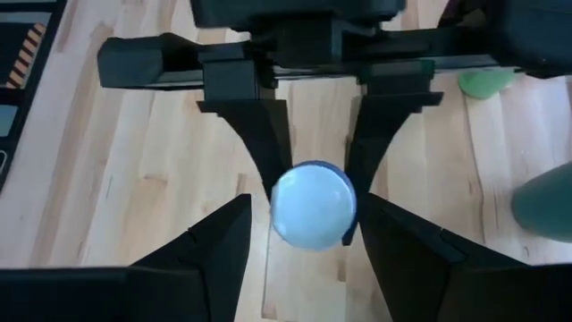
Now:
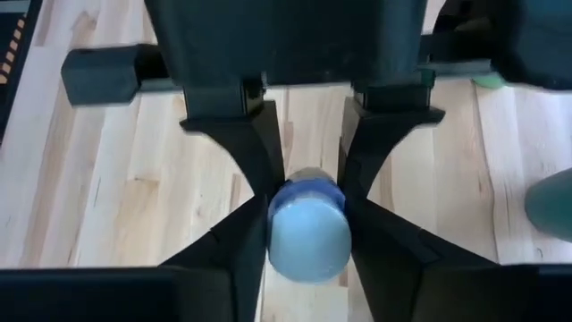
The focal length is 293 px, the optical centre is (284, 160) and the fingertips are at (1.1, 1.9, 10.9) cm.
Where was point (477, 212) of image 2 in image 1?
[467, 212]
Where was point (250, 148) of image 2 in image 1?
[260, 133]
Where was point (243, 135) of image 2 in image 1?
[255, 117]
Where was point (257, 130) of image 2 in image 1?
[268, 112]
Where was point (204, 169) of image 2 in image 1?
[211, 169]
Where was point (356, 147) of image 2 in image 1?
[360, 130]
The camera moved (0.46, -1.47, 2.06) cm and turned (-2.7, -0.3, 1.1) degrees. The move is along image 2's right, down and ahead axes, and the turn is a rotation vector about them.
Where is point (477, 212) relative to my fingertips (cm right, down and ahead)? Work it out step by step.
Same point in image 1: (467, 212)
Lens distortion: small
Corrected for the turn = (467, 212) rotated by (2.7, 0.3, -1.1) degrees = (469, 195)
Disparity in y = 195 - 212 = -17 px
Pixels from centre = 195 - 160 = 35 px
Depth = (focal length * move down - pixels from centre * move ahead) / disparity = (293 * (-1.47) - 35 * 2.06) / (-17) = (-430.71 - 72.1) / (-17) = -502.81 / (-17) = 29.6 cm
Right of the camera: about 19.8 cm
Down from the camera: about 5.3 cm
Offset = (right, down, depth) - fingertips = (19.8, 5.3, 29.6) - (1.1, 1.9, 10.9) = (18.7, 3.4, 18.7) cm
If I closed now, would that point be between the fingertips? no
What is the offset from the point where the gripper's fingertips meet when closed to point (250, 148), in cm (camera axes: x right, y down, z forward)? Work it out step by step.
Same point in image 1: (260, 133)
Lens distortion: small
Corrected for the turn = (260, 133) rotated by (2.7, 0.3, -1.1) degrees = (261, 119)
Disparity in y = 119 - 148 = -29 px
Pixels from centre = 119 - 160 = -41 px
Depth = (focal length * move down - pixels from centre * move ahead) / disparity = (293 * (-1.47) - (-41) * 2.06) / (-29) = (-430.71 - (-84.46)) / (-29) = -346.25 / (-29) = 11.9 cm
Right of the camera = (x - centre x) * depth / focal length = (250 - 284) * 11.9 / 293 = -1.4 cm
Down from the camera = (y - centre y) * depth / focal length = (148 - 160) * 11.9 / 293 = -0.5 cm
Offset = (right, down, depth) - fingertips = (-1.4, -0.5, 11.9) - (1.1, 1.9, 10.9) = (-2.5, -2.4, 1.0) cm
If I closed now, would that point be between the fingertips? no
